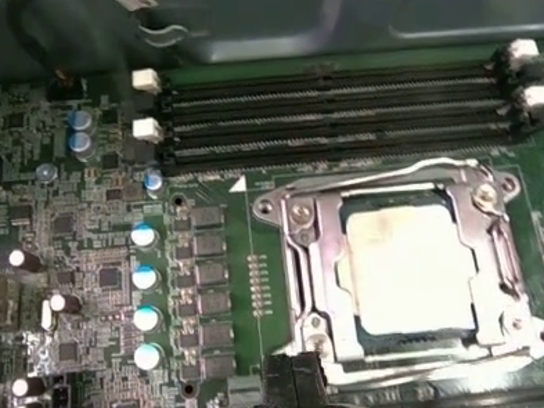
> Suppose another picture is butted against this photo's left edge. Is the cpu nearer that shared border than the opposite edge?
no
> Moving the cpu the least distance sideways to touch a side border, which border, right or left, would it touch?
right
